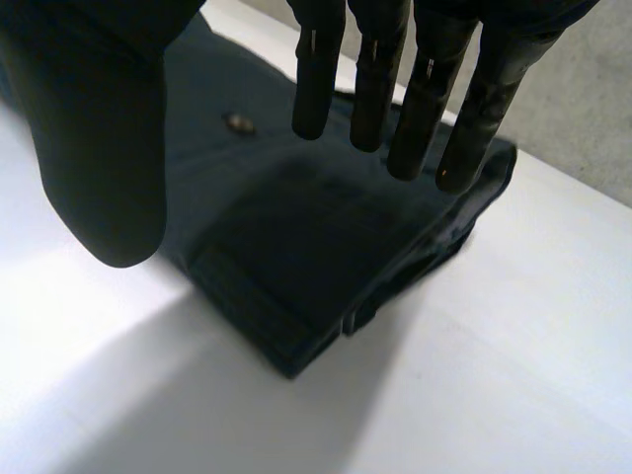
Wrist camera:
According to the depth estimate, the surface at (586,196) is 59.1 cm from the camera.
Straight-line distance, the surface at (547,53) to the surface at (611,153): 18.3 cm.
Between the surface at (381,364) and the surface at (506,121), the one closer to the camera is the surface at (381,364).
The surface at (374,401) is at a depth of 16.8 cm.
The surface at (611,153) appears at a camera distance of 59.3 cm.
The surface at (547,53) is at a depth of 58.7 cm.
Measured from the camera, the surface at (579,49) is 56.7 cm away.
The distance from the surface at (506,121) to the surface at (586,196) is 17.1 cm.
